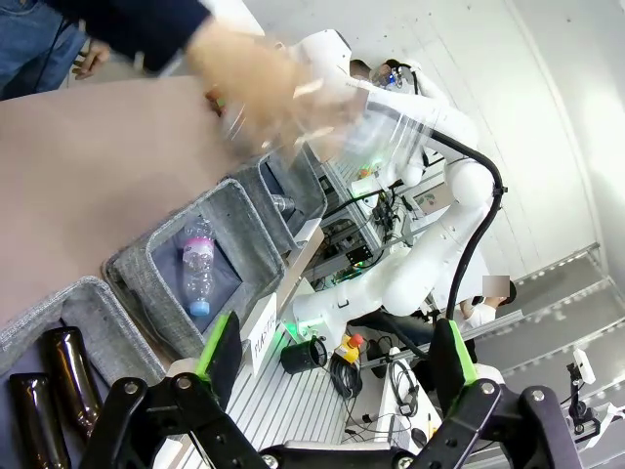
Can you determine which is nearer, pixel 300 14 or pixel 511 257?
pixel 300 14

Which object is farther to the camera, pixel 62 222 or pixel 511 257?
pixel 511 257

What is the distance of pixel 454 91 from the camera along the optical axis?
9.404ft

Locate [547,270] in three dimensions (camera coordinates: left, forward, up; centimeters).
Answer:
(-255.7, 326.6, -33.0)

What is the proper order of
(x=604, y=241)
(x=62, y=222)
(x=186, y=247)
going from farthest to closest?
(x=604, y=241) > (x=186, y=247) > (x=62, y=222)

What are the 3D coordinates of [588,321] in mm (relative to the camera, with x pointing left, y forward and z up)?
(-2442, 2401, -727)

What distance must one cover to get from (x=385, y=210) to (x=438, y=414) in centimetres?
132.4

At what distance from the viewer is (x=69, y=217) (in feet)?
1.413

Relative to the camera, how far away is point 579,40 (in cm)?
191.3

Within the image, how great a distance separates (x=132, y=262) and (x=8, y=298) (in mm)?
179

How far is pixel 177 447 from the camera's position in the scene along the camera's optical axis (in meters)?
0.350

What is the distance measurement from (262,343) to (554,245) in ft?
12.031

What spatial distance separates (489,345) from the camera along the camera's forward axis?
3009 millimetres

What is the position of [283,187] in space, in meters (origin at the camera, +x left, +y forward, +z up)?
(0.081, 0.990, 0.148)

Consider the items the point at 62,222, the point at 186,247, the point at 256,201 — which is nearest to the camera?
the point at 62,222

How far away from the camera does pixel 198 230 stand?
0.639 metres

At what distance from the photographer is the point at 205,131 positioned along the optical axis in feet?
2.616

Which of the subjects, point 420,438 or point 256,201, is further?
point 420,438

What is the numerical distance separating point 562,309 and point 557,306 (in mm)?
74

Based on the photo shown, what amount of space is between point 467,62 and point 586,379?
3061 mm

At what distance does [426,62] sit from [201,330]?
312.1cm

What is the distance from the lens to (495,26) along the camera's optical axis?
246.6 cm

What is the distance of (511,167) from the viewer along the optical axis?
2.986 meters
